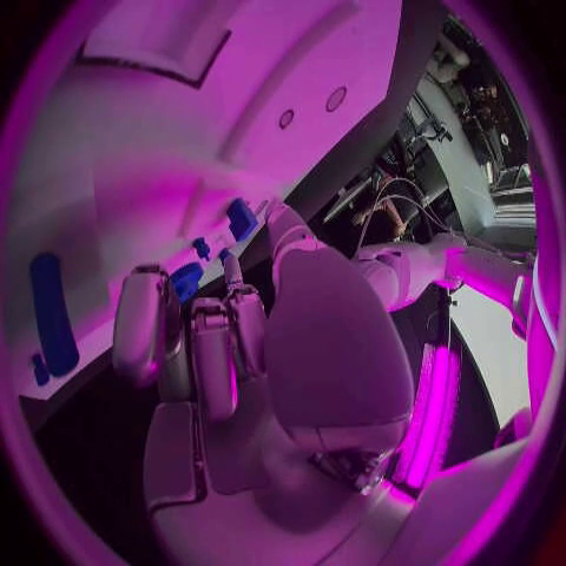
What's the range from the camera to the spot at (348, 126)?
14.8 centimetres
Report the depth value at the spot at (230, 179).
10.8 centimetres
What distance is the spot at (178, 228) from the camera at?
11.0 centimetres
